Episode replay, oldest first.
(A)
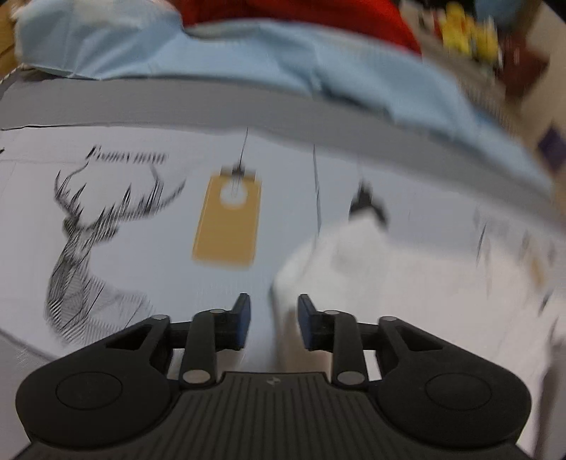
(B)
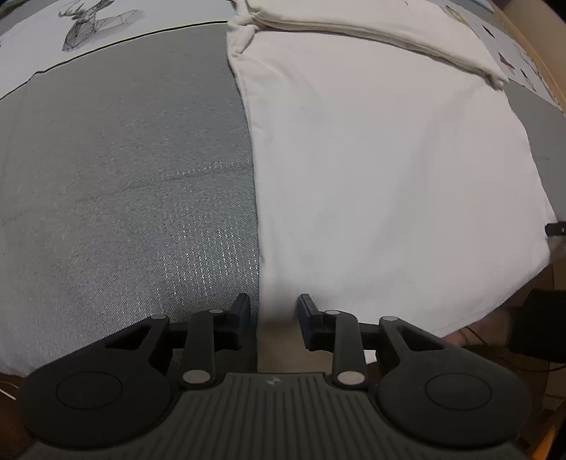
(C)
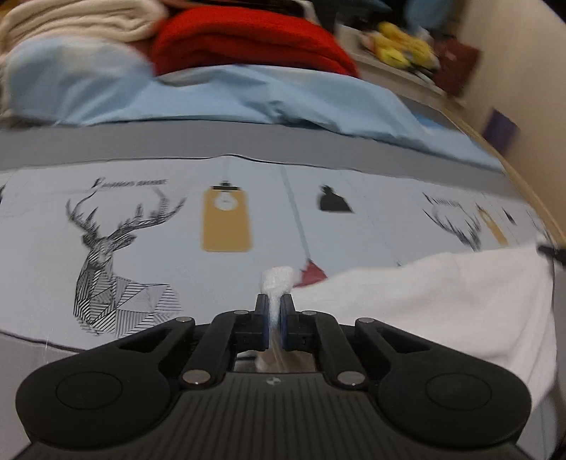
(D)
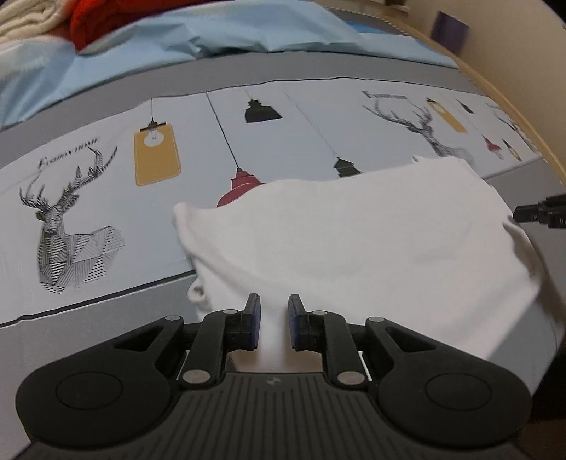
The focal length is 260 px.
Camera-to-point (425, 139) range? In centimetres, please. 40.2 cm.
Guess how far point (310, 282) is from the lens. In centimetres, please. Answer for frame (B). The depth is 17.7 cm.
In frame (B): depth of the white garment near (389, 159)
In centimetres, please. I'd say 20.5 cm.
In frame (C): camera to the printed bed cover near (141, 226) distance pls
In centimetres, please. 30.3 cm, roughly.
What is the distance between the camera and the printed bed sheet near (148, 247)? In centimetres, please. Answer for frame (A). Estimated at 23.6 cm.
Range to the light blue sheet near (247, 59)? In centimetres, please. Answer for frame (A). It's 43.5 cm away.
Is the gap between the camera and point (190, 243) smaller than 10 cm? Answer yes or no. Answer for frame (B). No.
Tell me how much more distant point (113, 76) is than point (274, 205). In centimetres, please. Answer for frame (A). That's about 9.8 cm.
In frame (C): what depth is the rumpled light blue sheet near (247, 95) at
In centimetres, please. Estimated at 55.0 cm.
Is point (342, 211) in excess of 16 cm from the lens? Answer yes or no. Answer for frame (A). Yes.
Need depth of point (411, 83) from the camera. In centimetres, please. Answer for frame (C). About 108.2 cm from the camera.
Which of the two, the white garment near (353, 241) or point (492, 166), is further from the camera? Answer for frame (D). Farther: point (492, 166)
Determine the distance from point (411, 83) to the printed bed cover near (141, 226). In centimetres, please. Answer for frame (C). roughly 142.4 cm
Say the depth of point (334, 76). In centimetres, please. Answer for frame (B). 21.6 cm.
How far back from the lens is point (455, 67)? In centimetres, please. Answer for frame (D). The camera is 76.9 cm from point (455, 67).
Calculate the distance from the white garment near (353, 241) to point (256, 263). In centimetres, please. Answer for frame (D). About 9.8 cm.
